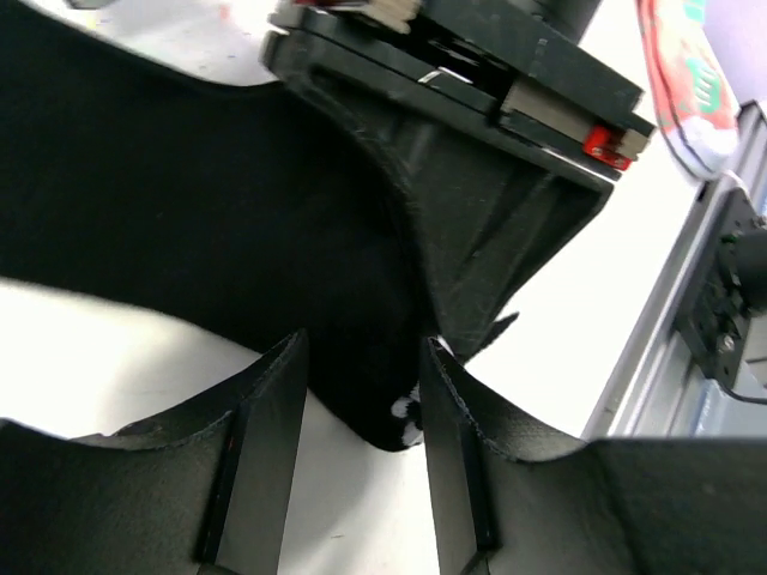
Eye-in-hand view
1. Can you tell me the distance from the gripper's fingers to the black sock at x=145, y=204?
3.1 inches
